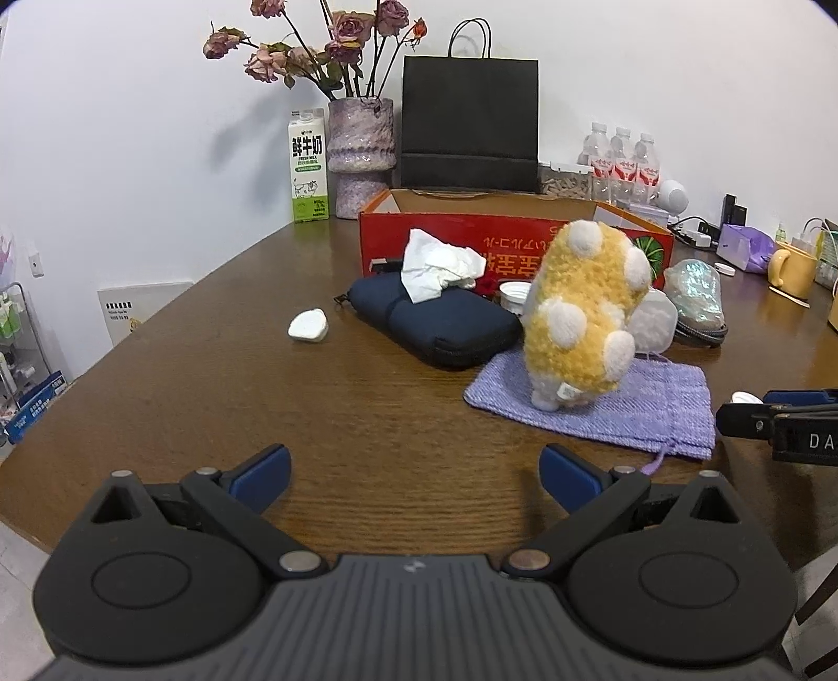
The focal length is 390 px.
Operator: If I'm looking through this camera, how far away is the white tissue at (432,265)?
1) 9.2 cm
2) 15.9 cm
3) 27.3 cm
Robot: 3) 27.3 cm
Operator: Is the navy zippered fabric case or is the lilac woven drawstring pouch the farther one from the camera?
1) the lilac woven drawstring pouch
2) the navy zippered fabric case
Robot: 2) the navy zippered fabric case
Operator: Along the viewing direction, how far away is the red cardboard box?
1) 34.5 cm
2) 16.5 cm
Robot: 1) 34.5 cm
